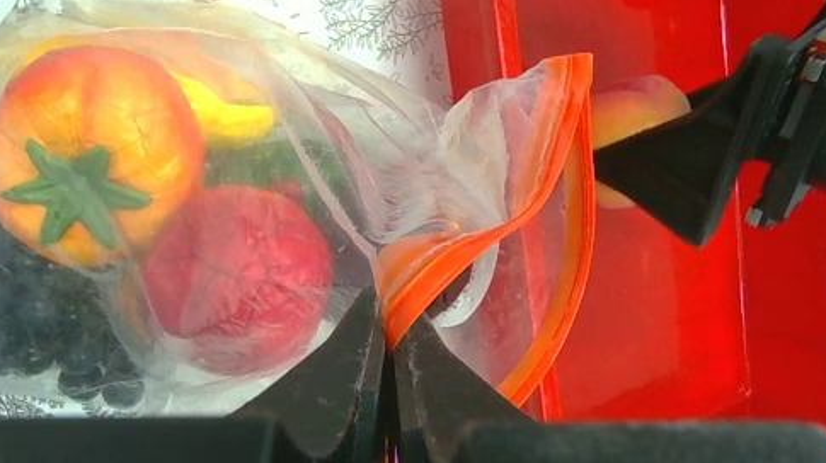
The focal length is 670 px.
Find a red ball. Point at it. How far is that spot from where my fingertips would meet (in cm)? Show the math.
Where the fingertips would meet: at (389, 305), depth ≈ 14.9 cm
Red ball: at (235, 273), depth ≈ 25.2 cm
Forward = object depth − fingertip depth = 25.2 − 14.9 = 10.3 cm
Right of the fingertips ≈ -5.9 cm
Down from the fingertips ≈ 0.0 cm
Total distance = √(forward² + right² + down²) = √(10.3² + (-5.9)² + 0.0²) = 11.9 cm
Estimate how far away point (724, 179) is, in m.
0.303
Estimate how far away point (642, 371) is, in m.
0.493
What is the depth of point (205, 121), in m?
0.252
